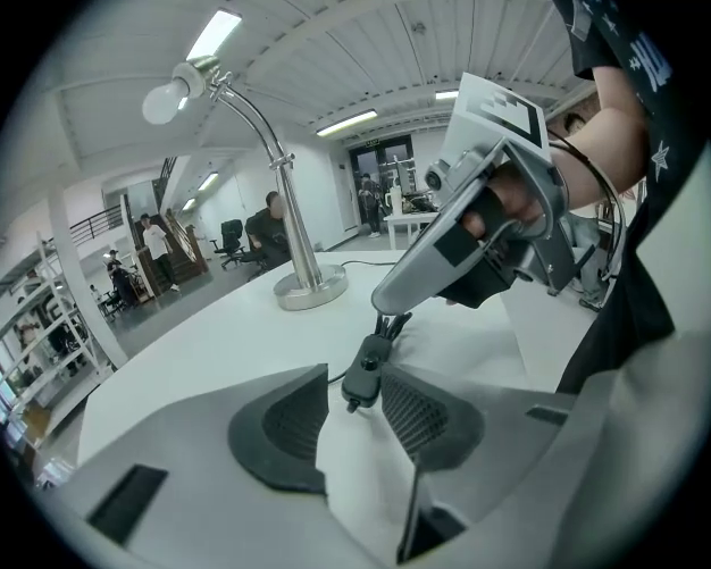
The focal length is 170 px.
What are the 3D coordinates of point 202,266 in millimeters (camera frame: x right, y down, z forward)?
(-3710, -433, 3349)

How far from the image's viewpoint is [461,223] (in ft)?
0.29

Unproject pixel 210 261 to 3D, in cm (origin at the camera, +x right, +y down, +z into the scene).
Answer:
(-363.9, -56.4, 354.6)

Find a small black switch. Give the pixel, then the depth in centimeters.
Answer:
(364, 375), 12.5 centimeters

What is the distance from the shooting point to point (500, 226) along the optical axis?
0.08m

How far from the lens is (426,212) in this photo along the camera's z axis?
148.5 cm

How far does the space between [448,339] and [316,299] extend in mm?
206

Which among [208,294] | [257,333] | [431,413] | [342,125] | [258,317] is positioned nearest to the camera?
[431,413]

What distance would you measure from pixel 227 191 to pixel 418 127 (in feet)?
15.28

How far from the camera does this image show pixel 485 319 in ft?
0.62

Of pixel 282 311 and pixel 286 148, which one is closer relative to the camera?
pixel 282 311

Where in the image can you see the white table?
(195, 358)

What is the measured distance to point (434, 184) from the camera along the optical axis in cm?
12.8

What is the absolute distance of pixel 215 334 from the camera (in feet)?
0.83

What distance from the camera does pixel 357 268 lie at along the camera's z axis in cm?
42.2

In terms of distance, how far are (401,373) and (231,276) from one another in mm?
4076

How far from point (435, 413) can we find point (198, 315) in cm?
49.7

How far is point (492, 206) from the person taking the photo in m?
0.08

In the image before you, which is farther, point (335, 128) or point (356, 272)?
point (335, 128)
